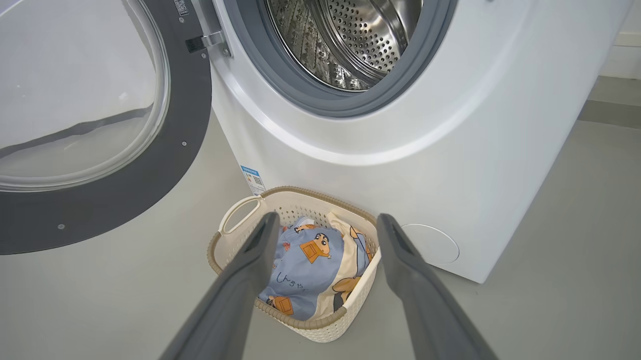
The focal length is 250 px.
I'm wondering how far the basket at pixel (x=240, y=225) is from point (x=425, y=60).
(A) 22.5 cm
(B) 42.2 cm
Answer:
(B) 42.2 cm
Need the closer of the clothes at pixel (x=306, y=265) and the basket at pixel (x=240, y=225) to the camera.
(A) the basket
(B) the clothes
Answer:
(B) the clothes
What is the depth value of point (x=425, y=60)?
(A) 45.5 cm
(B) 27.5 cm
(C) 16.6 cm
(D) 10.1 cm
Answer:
(B) 27.5 cm
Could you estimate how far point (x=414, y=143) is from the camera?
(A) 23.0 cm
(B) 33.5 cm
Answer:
(B) 33.5 cm
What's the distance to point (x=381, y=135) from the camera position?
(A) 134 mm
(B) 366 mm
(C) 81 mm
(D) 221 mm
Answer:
(B) 366 mm
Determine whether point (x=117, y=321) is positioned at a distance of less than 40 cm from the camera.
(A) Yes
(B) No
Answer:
(B) No
